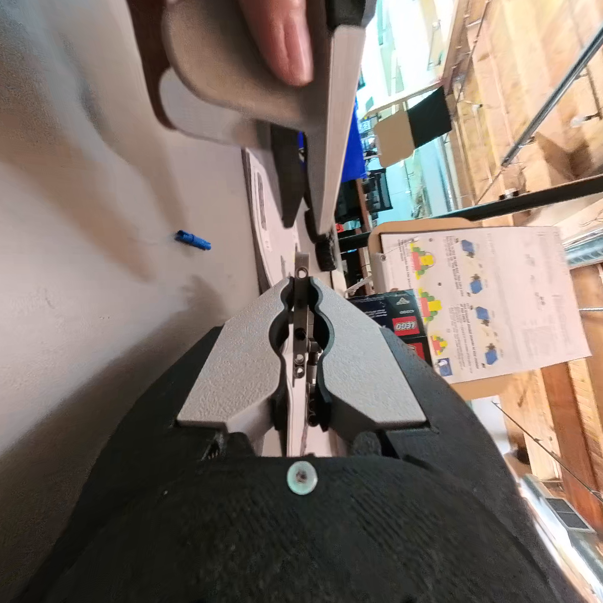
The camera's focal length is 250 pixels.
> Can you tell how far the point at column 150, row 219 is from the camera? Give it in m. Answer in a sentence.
From where the picture was taken, the point at column 150, row 219 is about 0.124 m away.
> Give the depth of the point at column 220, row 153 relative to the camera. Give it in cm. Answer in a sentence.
From the lens, the point at column 220, row 153 is about 19.6 cm away.
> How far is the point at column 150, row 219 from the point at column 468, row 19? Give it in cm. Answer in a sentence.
The segment joining the point at column 150, row 219 and the point at column 468, row 19 has a length of 786.7 cm.
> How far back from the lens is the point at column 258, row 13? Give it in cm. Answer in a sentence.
The depth of the point at column 258, row 13 is 6.8 cm.
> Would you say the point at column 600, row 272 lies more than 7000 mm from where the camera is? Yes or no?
No
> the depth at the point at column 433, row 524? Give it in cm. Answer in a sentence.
The estimated depth of the point at column 433, row 524 from the camera is 4.4 cm.
